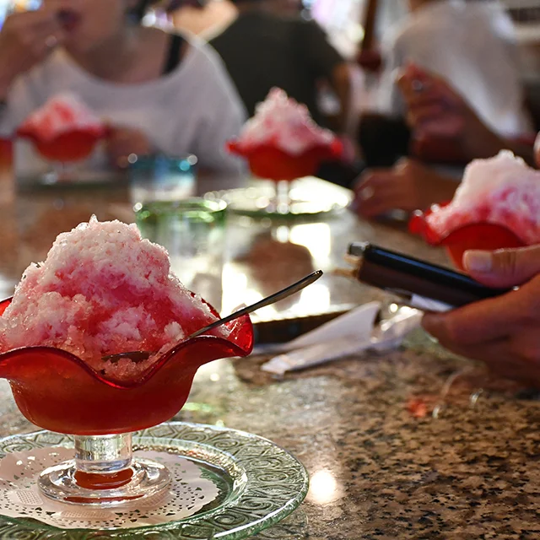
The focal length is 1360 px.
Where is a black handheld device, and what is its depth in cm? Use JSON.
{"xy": [418, 279], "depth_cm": 91.3}
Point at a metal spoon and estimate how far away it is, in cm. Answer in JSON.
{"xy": [228, 319], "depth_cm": 75.5}
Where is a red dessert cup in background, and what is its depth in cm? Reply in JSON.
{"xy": [285, 167], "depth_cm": 170.2}
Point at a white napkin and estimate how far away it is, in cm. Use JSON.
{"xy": [346, 337], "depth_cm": 103.5}
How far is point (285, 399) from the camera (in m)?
0.935
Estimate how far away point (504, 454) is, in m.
0.846
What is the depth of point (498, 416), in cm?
90.9
